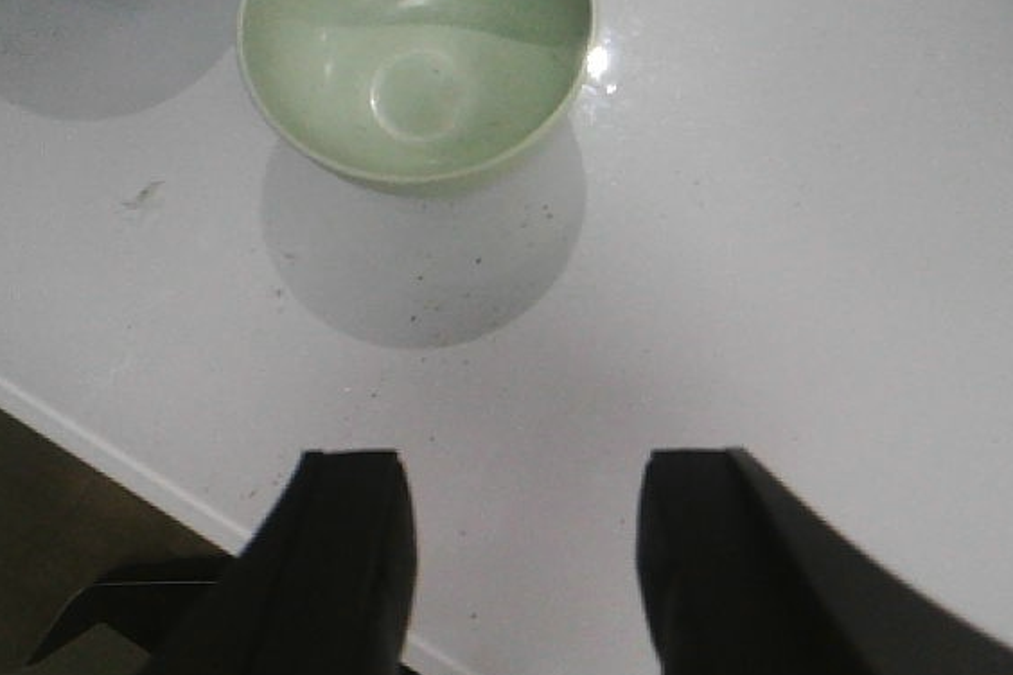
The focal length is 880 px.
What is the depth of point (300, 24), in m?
0.350
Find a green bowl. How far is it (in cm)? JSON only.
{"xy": [415, 20], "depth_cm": 37.4}
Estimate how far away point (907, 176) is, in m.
0.364
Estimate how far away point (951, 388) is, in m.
0.335
